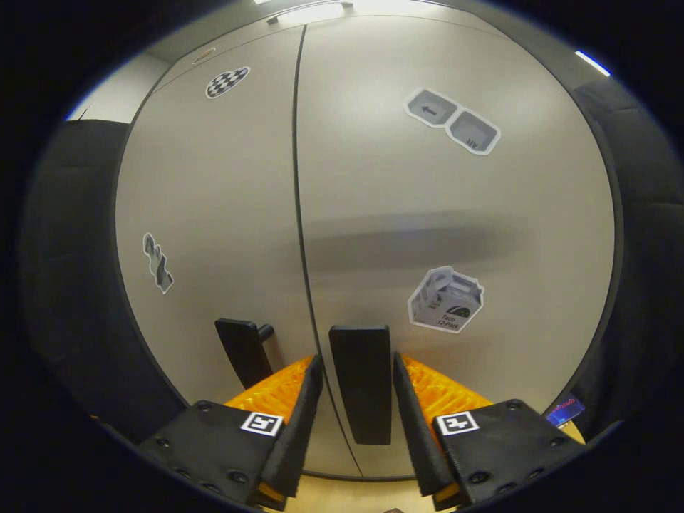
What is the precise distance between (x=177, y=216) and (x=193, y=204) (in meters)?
0.024

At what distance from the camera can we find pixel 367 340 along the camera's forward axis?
0.346 ft

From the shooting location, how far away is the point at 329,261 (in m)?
0.138

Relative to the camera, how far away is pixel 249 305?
0.503ft

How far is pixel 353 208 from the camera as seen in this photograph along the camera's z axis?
0.427 feet

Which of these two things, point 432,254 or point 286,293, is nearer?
point 432,254

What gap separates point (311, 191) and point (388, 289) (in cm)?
8.2

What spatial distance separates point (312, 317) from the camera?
0.147 meters

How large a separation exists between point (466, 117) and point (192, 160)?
0.689ft

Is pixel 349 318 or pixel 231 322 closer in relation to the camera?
pixel 231 322

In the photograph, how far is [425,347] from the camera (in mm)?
135

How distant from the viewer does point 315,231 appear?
13.7 centimetres

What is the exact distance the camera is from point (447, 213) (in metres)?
0.120

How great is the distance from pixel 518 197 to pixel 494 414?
13.5cm

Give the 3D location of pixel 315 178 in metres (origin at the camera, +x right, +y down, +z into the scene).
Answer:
(-0.017, -0.054, 0.132)

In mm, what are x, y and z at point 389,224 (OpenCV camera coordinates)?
(27, -21, 128)

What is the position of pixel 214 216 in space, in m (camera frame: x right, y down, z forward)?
(-0.094, -0.034, 0.148)

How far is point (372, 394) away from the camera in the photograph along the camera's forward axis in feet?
0.377

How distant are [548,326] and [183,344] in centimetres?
33.0

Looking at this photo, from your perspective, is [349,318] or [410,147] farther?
[349,318]

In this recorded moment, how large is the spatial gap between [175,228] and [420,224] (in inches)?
7.49
